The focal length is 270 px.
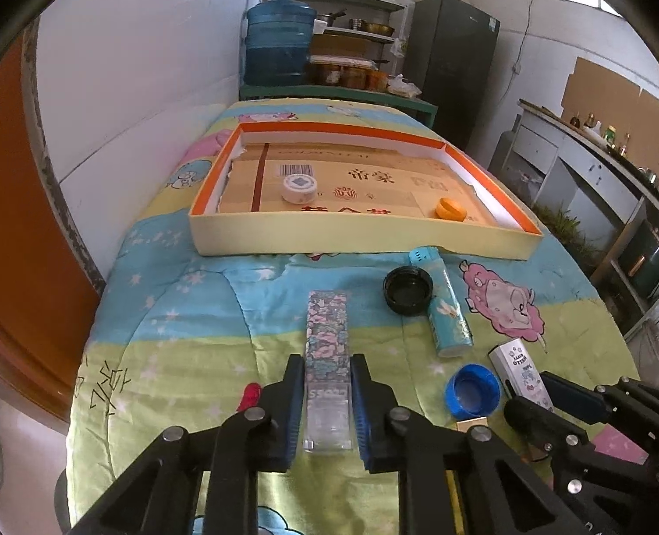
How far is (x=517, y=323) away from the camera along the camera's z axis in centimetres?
15.9

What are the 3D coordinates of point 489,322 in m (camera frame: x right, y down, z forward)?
(0.108, 0.035, 0.156)

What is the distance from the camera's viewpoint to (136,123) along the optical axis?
0.603 ft

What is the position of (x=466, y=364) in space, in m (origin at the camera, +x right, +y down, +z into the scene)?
(0.079, 0.054, 0.132)

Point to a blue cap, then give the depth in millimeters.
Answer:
[474,390], 119 millimeters

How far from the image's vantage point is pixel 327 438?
0.296ft

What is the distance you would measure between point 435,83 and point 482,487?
2.264m

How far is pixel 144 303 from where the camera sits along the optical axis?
136 mm

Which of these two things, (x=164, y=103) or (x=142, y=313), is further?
(x=164, y=103)

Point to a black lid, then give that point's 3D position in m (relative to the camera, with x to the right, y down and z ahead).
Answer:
[408,290], at (0.047, 0.013, 0.155)

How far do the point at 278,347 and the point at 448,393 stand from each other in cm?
8.9

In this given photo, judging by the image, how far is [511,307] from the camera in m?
0.168

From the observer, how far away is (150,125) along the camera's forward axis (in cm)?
21.3

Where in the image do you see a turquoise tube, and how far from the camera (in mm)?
[448, 311], 147 mm

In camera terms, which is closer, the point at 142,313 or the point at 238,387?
the point at 238,387

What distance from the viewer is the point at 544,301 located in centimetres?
18.0

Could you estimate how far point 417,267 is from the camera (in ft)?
0.578

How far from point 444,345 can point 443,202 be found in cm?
15.9

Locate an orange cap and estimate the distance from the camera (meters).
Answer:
(451, 209), 0.237 meters

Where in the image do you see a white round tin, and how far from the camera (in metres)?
[299,188], 0.212 metres

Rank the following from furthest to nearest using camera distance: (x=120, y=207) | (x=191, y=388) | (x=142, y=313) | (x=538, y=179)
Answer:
1. (x=538, y=179)
2. (x=120, y=207)
3. (x=142, y=313)
4. (x=191, y=388)
